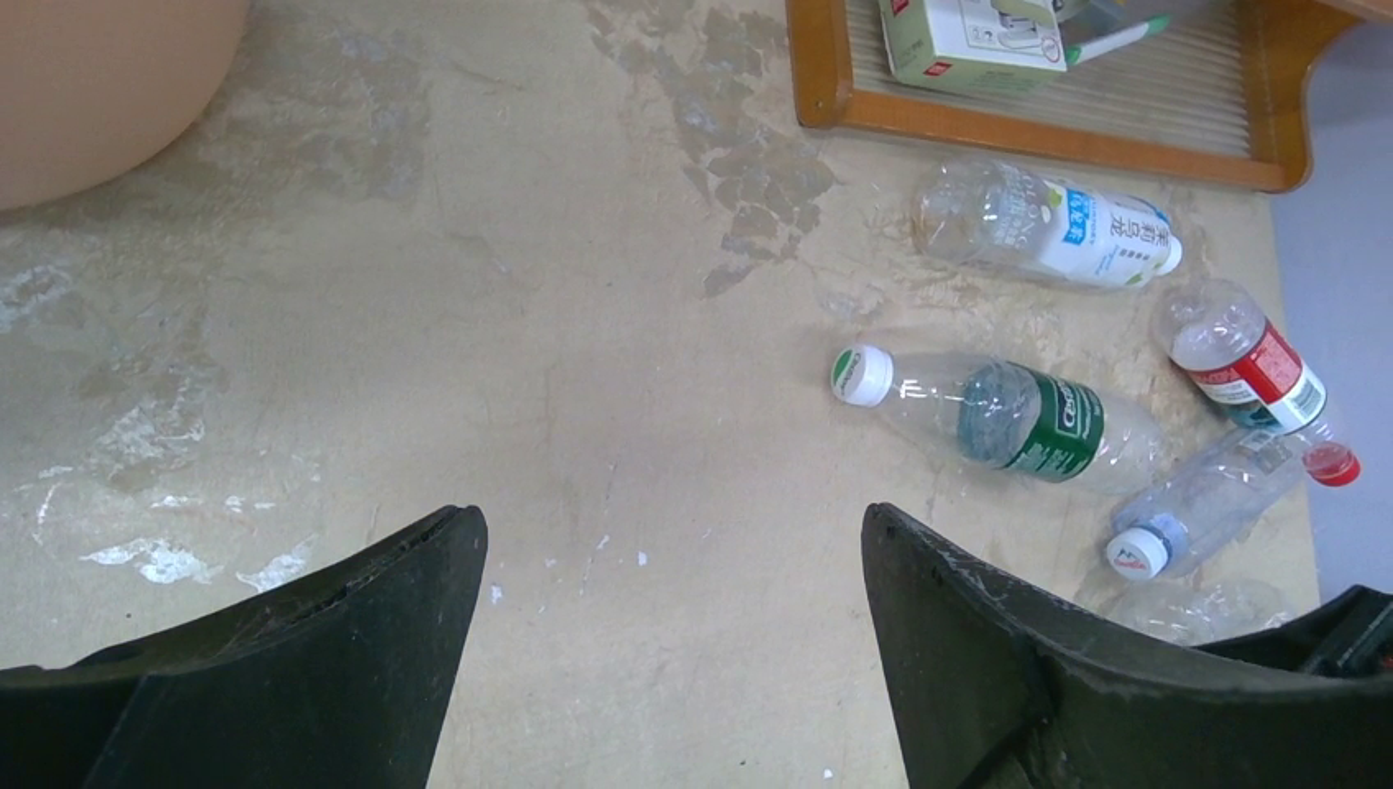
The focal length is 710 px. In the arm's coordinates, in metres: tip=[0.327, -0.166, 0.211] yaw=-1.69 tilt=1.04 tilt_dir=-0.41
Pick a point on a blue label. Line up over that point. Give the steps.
Blue label: pixel (1081, 204)
Going straight down, the gripper lands at: (500, 506)
Gap right in the image ~ 0.319 m
Gap up in the image ~ 0.178 m
Image right, in the arm's axes = (cos(yaw), sin(yaw)) = (cos(-1.69), sin(-1.69)) = (-0.119, -0.993)
Image up, in the arm's axes = (-sin(yaw), cos(yaw)) = (0.993, -0.119)
Move = gap right * image right + gap up * image up = 0.319 * (-0.119, -0.993) + 0.178 * (0.993, -0.119) = (0.139, -0.338) m
Goal = tip + move = (0.327, -0.166) + (0.139, -0.338) = (0.466, -0.504) m
Length of the move = sqrt(0.139**2 + (-0.338)**2) = 0.365 m
Lined up before the move (within 0.02 m)? 0.365 >= 0.02, so no
